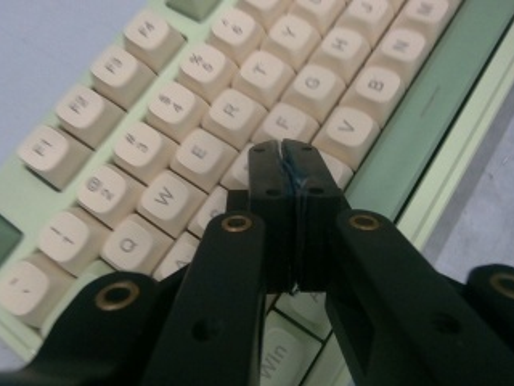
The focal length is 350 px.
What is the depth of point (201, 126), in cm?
12.5
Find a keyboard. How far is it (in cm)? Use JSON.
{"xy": [371, 78], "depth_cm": 12.0}
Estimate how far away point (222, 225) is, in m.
0.08
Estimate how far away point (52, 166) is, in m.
0.12
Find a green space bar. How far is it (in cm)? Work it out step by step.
Pixel: (391, 172)
Endpoints: (410, 88), (455, 114)
Apparent size = √((455 - 410)² + (114 - 88)²) = 52 px
Actual size ≈ 1.7 cm
Distance from the camera = focal length · actual size / apparent size = 350 · 1.7 / 52 = 11.4 cm
